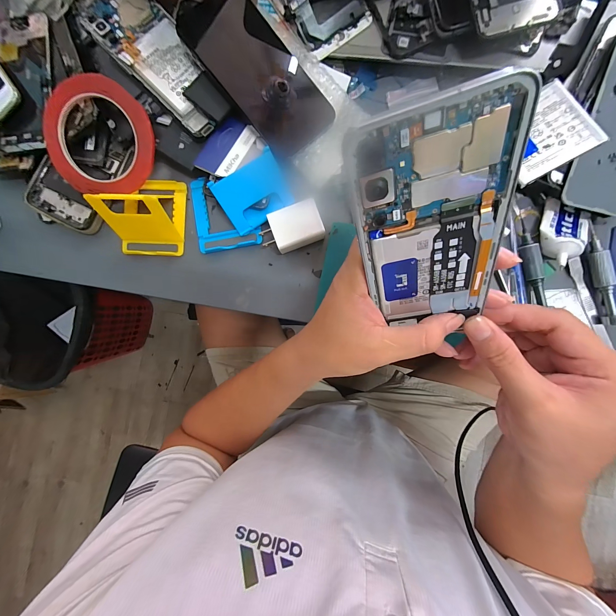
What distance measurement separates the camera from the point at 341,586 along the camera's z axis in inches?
7.11

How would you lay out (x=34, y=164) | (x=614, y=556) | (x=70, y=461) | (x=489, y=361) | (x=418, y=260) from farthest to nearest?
(x=70, y=461), (x=614, y=556), (x=34, y=164), (x=489, y=361), (x=418, y=260)

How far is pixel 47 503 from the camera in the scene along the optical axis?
1.072 m

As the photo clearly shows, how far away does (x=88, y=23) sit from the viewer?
0.249 meters

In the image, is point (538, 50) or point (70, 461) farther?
point (70, 461)

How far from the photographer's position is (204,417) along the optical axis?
31.7 centimetres

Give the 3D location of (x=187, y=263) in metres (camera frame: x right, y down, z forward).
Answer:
(-0.136, -0.050, 0.294)

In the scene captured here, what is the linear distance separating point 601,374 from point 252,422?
300 millimetres

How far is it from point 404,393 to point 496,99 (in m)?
0.517

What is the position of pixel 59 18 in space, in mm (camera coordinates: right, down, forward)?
(-256, -298, 268)

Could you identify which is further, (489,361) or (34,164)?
(34,164)

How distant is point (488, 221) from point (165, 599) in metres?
0.297

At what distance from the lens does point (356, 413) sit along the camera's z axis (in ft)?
1.434

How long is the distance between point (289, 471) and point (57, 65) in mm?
484

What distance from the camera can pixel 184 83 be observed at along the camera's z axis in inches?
10.18

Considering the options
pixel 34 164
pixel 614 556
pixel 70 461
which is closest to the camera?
pixel 34 164

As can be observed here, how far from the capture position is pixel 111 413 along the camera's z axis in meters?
1.033

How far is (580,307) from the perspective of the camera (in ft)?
0.860

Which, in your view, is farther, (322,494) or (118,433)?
(118,433)

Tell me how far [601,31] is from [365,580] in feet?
1.655

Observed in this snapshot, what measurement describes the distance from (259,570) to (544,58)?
502 millimetres

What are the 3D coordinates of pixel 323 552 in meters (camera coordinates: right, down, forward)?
(0.012, 0.189, 0.200)

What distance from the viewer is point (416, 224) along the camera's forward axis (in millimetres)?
145
